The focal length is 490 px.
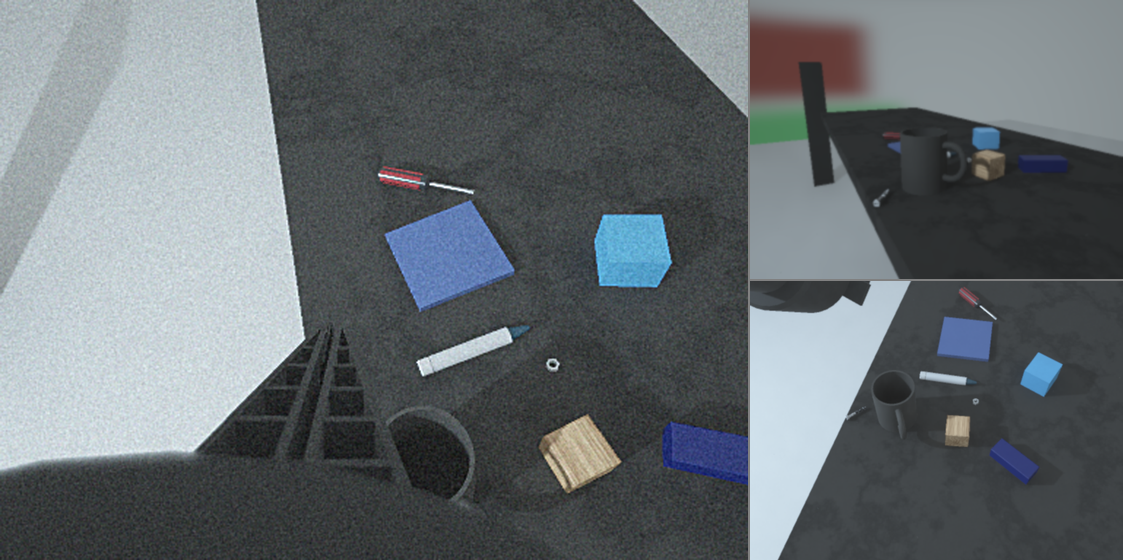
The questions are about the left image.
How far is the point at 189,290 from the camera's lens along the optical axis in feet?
5.459

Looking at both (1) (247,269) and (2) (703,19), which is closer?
(1) (247,269)

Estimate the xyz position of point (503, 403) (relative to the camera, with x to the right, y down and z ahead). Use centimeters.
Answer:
(11.2, 10.7, 42.7)

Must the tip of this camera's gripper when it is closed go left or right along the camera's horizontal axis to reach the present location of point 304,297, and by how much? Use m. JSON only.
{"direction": "left", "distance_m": 0.060}

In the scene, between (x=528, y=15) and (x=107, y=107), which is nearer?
(x=528, y=15)

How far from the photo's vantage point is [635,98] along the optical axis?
58.5 cm

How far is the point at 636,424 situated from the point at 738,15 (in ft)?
7.243

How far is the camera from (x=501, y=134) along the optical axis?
1.949 feet

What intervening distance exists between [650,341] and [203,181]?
180.9cm

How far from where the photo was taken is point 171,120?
217.8cm

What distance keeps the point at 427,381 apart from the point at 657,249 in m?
0.234

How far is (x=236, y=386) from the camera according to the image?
1.443 m

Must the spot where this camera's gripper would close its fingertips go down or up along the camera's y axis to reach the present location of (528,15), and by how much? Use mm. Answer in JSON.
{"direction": "up", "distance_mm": 397}

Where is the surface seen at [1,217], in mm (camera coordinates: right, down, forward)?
(-1540, -263, 2040)

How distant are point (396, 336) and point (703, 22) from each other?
215.8 centimetres

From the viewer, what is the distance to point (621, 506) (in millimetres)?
372

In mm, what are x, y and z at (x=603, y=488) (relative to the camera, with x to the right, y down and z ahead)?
(177, 162, 380)

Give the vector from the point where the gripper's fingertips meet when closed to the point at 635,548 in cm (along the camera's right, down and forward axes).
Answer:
(20.2, 17.7, 19.5)

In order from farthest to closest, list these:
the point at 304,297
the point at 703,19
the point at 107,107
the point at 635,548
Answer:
the point at 107,107 → the point at 703,19 → the point at 304,297 → the point at 635,548

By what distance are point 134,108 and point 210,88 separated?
14.84 inches

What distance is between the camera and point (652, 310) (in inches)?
17.60

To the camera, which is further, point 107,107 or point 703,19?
point 107,107

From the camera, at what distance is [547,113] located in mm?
597

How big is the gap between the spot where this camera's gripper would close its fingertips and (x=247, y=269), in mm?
1556

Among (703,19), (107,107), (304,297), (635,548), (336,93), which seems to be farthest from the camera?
(107,107)

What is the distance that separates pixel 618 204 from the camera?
51.2 centimetres

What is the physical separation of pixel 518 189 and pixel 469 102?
0.516 feet
